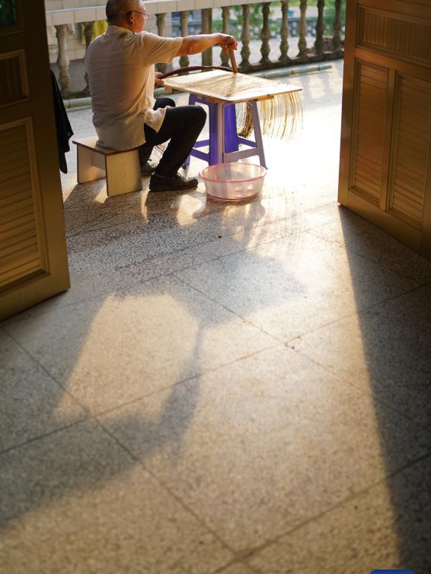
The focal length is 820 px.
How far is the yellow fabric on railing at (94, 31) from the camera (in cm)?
857.8
